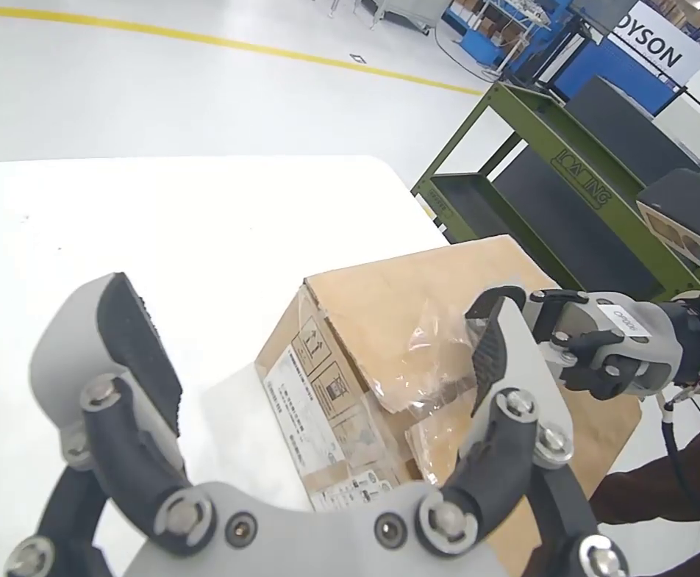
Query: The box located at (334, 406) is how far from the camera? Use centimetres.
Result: Looks like 27.6 centimetres.
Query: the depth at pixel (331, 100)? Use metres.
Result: The camera is 2.250 metres from pixel (331, 100).
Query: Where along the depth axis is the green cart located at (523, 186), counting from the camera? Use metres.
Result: About 1.491 metres.
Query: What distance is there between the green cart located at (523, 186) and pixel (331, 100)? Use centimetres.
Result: About 138.6 centimetres.
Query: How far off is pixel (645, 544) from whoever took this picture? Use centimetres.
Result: The depth is 136.4 centimetres.
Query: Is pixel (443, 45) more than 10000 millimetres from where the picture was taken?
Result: Nope
